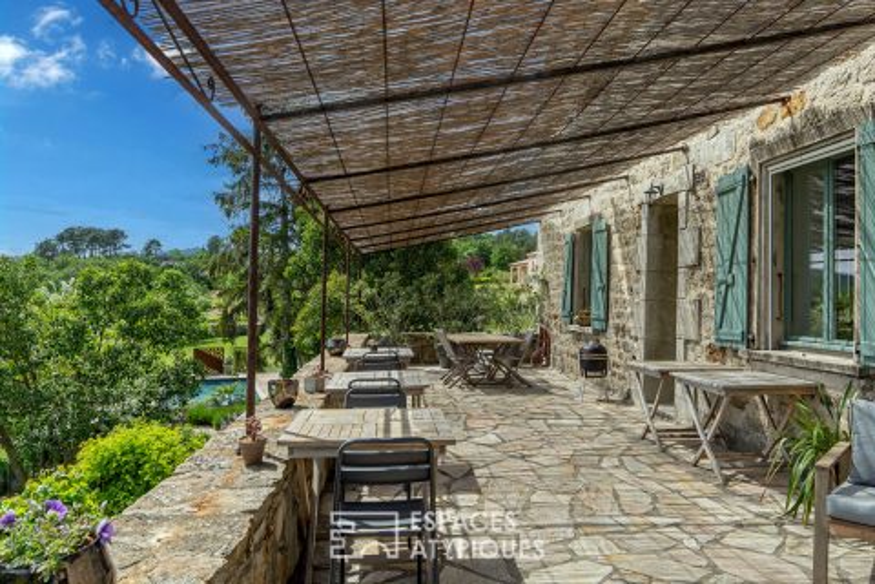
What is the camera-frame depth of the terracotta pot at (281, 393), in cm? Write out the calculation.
Opposite edges: (282, 377), (282, 409)
Physical span across the view ≈ 22.4 cm
Span in pixels = 409 − 377 = 32 px
Focal length ≈ 650 px
Distance = focal length × physical span ÷ span in pixels = 650 × 22.4 ÷ 32 = 455.0 cm
